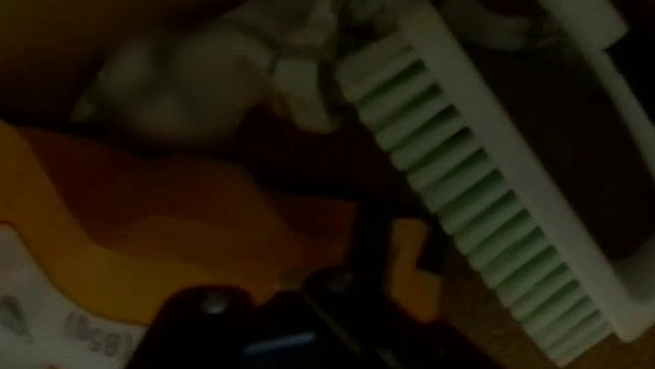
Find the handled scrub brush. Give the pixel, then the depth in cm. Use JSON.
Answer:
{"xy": [516, 166], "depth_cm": 16.0}

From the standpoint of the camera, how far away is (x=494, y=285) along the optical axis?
172mm

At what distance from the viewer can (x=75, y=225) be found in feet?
0.497

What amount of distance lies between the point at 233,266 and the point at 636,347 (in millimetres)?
121

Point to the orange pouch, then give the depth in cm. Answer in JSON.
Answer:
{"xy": [126, 267], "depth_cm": 15.1}

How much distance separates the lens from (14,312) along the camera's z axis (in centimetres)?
15.8

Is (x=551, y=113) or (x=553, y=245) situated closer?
(x=553, y=245)

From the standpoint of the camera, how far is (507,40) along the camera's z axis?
192mm

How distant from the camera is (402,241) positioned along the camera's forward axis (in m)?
0.177

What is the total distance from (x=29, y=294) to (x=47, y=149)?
30 millimetres

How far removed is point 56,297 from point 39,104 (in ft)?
0.177

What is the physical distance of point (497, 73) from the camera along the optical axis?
0.195 meters

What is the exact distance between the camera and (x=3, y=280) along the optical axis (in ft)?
0.518

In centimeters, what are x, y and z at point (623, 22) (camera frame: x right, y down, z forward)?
(6.8, -3.8, 15.8)

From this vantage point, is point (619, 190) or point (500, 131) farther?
point (619, 190)

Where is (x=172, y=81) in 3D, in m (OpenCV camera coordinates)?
(-0.037, -0.025, 0.179)

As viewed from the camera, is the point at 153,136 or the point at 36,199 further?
the point at 153,136

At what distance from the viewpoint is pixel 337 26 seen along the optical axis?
175mm

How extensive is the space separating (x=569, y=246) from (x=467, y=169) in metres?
0.031
